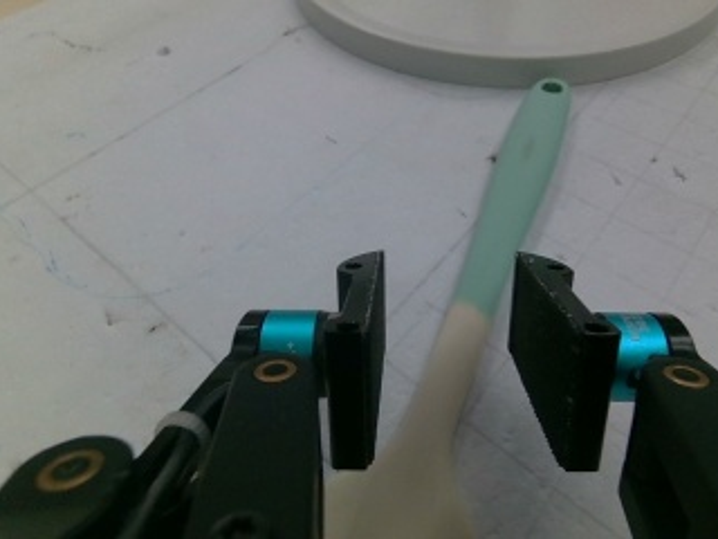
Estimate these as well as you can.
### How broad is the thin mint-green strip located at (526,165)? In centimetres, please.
1.5 cm

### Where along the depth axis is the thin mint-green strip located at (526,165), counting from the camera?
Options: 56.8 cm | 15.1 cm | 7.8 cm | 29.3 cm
15.1 cm

